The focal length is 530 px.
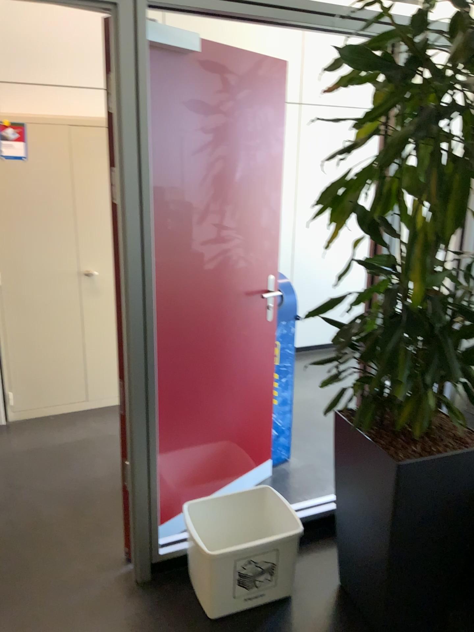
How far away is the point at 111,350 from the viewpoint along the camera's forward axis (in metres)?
3.65

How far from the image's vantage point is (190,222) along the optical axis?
2.13 meters

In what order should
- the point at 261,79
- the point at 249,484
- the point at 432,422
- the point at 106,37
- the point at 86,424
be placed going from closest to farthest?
the point at 432,422
the point at 106,37
the point at 261,79
the point at 249,484
the point at 86,424

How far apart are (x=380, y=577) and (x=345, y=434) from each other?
1.61 feet

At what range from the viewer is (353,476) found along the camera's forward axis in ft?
6.37

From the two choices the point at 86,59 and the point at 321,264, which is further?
the point at 321,264

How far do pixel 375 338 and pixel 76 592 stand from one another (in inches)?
60.7

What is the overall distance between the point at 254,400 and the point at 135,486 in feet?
2.63

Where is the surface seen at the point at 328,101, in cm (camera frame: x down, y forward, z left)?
(-169, 430, -75)

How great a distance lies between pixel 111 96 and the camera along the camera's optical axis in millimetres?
1767

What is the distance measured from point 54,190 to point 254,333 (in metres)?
1.61

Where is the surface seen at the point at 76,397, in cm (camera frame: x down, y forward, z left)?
(61, 362, 109)

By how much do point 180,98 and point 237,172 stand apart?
42cm

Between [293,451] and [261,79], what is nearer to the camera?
[261,79]

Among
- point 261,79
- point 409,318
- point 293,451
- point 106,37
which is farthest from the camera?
point 293,451

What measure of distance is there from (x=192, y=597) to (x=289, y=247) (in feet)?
10.4

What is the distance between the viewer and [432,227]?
145 cm

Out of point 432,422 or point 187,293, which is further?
point 187,293

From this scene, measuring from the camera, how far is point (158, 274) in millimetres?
2055

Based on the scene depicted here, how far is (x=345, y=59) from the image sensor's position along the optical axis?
57.3 inches

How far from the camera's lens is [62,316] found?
3439 mm

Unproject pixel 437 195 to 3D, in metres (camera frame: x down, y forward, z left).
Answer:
(-0.31, 1.46, -0.56)

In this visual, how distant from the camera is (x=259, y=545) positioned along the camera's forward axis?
75.7 inches
